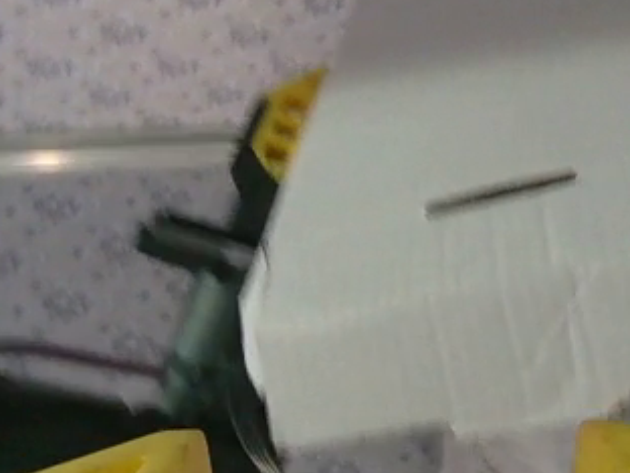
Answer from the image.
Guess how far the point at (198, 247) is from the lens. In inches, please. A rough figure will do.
12 inches.
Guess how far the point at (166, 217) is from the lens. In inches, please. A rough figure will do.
12 inches.
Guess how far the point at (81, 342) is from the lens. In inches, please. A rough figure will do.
34 inches.
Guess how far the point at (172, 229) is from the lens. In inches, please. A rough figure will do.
12 inches.
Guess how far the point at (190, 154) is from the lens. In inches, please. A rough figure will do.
39 inches.
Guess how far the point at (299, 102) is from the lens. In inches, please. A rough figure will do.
12 inches.
